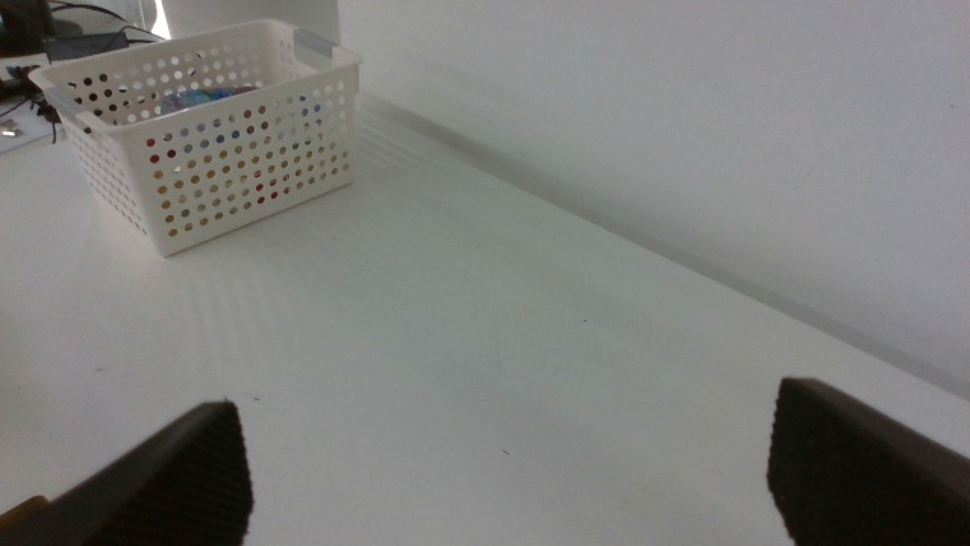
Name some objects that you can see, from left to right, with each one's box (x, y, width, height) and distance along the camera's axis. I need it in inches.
- white plastic basket: [30, 20, 331, 236]; 25.1 in
- blue plastic package: [161, 86, 95, 29]; 31.0 in

